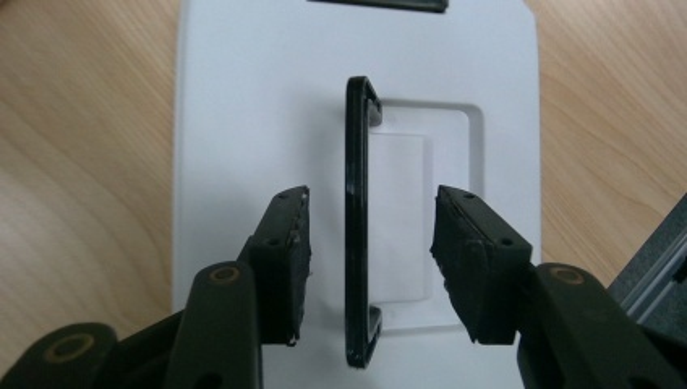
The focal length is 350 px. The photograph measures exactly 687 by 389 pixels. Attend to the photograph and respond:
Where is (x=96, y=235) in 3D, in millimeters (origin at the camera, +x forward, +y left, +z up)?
(168, 119, -20)

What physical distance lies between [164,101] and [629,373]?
193 millimetres

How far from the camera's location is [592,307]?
6.0 cm

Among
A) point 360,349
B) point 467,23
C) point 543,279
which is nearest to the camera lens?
point 543,279

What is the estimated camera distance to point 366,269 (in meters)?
0.12

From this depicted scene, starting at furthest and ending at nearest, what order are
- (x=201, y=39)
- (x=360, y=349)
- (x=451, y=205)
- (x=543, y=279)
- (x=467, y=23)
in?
(x=467, y=23) > (x=201, y=39) > (x=360, y=349) > (x=451, y=205) > (x=543, y=279)

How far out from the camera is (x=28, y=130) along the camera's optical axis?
164 mm

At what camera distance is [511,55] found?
0.18 meters

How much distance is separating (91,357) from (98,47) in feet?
0.56

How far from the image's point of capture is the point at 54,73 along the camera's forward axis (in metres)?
0.17

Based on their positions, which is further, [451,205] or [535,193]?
[535,193]

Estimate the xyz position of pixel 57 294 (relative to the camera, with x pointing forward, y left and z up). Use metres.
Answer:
(0.165, 0.135, -0.047)

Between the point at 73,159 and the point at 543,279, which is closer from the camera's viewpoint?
the point at 543,279

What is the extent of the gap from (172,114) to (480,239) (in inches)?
6.25

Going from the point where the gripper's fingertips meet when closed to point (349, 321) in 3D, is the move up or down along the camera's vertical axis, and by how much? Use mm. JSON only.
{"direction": "down", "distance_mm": 38}

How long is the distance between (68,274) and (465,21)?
0.23 metres

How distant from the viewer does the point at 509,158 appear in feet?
0.58

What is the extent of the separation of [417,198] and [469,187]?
0.103 ft

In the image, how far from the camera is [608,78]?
0.22 m

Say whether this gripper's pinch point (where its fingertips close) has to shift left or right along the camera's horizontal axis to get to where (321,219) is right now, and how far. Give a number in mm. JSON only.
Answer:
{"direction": "left", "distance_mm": 18}

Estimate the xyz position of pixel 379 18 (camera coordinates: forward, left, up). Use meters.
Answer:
(0.166, -0.018, 0.083)

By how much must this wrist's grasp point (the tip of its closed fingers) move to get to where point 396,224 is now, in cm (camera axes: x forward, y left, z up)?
(5.2, -1.6, -0.8)

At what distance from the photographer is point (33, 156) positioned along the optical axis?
0.538ft

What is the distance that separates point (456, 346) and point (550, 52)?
181 millimetres

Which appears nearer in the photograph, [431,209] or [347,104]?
[347,104]

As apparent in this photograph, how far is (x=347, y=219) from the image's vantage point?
0.407 feet

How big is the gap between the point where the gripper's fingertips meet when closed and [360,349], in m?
0.05
